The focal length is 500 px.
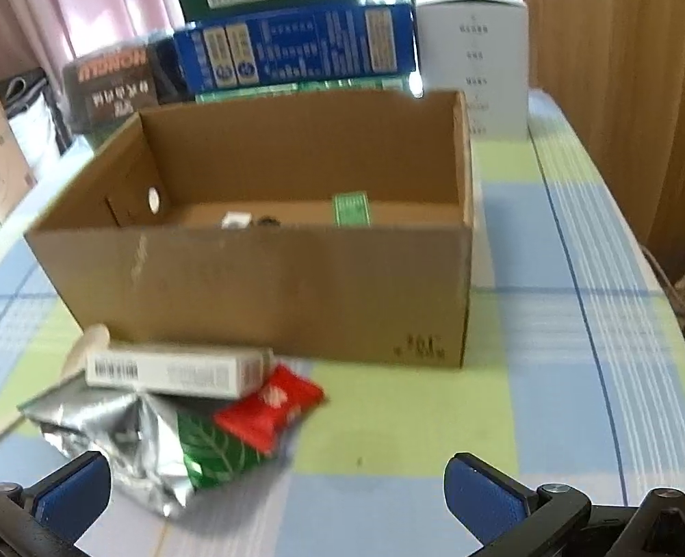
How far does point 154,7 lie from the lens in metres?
1.42

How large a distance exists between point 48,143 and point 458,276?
65.97 inches

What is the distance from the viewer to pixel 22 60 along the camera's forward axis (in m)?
1.51

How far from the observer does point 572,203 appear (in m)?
0.51

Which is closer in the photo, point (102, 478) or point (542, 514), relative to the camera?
point (542, 514)

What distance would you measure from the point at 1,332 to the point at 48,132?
134.5 cm

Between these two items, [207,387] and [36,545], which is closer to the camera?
[36,545]

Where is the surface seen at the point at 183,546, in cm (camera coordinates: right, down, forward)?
(-9.7, 16.7, 27.7)

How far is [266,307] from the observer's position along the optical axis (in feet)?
1.17

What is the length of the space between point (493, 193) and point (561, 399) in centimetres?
26.3

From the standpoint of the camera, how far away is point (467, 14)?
51.4 cm

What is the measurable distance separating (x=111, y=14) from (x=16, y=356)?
4.818 feet

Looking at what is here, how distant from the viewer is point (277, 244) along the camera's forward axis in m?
0.31

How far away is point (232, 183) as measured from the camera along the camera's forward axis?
0.54 meters

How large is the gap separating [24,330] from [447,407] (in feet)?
1.37

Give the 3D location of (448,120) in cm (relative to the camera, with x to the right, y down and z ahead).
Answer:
(9.9, -14.5, 45.0)

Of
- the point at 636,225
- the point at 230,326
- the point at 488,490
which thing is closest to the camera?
the point at 488,490

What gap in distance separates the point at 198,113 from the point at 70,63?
28.3 centimetres

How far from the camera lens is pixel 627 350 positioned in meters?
0.36

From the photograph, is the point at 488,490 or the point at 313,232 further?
the point at 313,232

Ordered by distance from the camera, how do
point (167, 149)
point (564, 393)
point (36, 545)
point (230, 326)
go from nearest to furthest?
point (36, 545)
point (564, 393)
point (230, 326)
point (167, 149)

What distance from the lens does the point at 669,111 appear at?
28.49 inches

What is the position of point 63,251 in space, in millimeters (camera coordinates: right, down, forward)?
(-212, -25, 351)
